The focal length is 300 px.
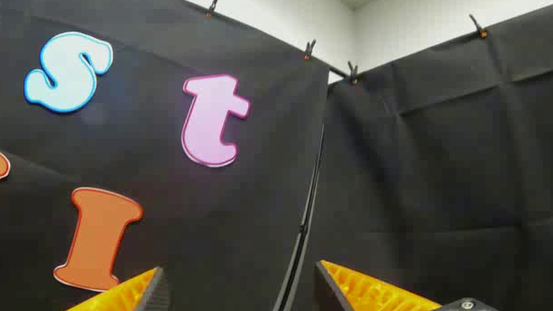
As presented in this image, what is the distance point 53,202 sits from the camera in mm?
502

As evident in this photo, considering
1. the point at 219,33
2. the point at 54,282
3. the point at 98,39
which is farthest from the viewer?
the point at 219,33

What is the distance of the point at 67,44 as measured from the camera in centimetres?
56.5

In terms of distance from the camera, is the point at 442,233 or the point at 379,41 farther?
the point at 379,41

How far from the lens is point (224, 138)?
2.659ft

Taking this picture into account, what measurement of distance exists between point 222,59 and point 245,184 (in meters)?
0.46

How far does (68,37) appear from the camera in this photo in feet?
1.87

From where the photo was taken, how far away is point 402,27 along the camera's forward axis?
2.37 metres

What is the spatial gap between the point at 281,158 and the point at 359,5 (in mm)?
3044

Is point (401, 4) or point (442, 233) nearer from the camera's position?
point (442, 233)

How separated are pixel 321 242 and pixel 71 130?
0.81 m

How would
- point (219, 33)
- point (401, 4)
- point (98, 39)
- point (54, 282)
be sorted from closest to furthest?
1. point (54, 282)
2. point (98, 39)
3. point (219, 33)
4. point (401, 4)

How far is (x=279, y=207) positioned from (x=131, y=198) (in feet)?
1.47

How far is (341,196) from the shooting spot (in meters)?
0.91

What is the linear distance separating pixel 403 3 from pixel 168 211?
120.65 inches

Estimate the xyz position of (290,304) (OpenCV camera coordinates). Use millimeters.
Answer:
(74, 599, 904)

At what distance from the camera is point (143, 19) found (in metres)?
0.73

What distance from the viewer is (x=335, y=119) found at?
43.11 inches

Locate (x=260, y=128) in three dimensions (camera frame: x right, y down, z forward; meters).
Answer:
(-0.050, -0.096, 0.898)

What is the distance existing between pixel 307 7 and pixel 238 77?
1.99 metres

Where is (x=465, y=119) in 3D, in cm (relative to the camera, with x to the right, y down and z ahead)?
(52.9, -9.9, 66.6)

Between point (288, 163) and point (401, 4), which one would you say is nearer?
point (288, 163)

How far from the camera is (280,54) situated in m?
1.05
